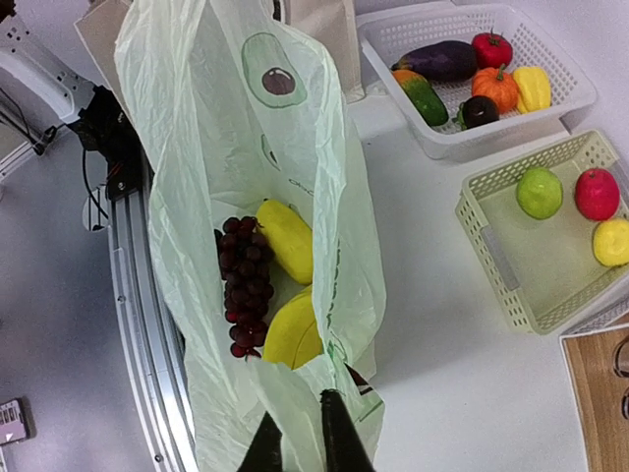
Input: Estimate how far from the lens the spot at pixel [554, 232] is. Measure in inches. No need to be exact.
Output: Around 16in.
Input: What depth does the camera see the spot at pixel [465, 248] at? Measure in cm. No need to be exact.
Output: Maybe 43cm.
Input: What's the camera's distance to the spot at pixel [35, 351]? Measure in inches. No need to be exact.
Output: It's about 18in away.
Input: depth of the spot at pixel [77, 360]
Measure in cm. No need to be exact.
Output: 43cm.
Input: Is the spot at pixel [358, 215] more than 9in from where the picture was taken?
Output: no
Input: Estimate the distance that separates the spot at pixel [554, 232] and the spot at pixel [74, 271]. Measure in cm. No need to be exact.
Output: Close to 78cm.
